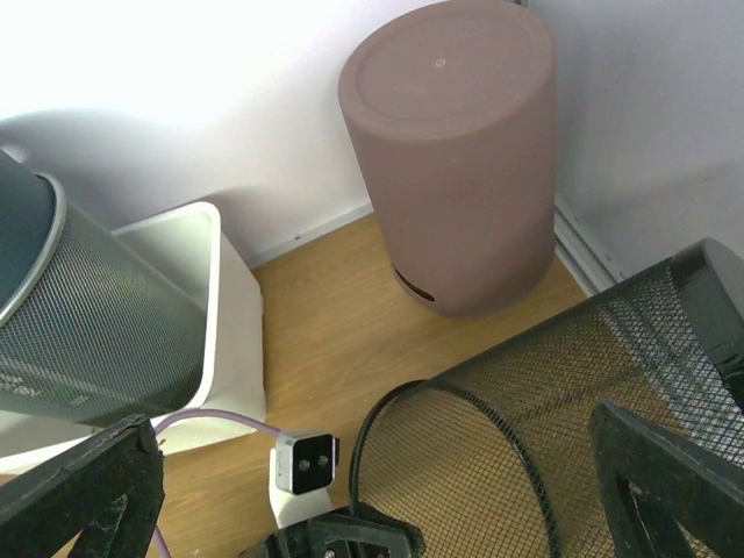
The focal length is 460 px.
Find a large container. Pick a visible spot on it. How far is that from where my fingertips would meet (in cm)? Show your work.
Where the fingertips would meet: at (376, 437), depth ≈ 9.6 cm
Large container: at (448, 90), depth ≈ 37.3 cm
Forward = object depth − fingertip depth = 37.3 − 9.6 = 27.7 cm
Right of the fingertips ≈ 6.1 cm
Down from the fingertips ≈ -19.0 cm
Distance = √(forward² + right² + down²) = √(27.7² + 6.1² + (-19.0)²) = 34.1 cm
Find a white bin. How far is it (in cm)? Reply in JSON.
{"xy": [181, 241], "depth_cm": 58.5}
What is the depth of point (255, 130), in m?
0.568
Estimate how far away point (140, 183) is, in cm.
57.1
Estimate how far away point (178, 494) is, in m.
0.558
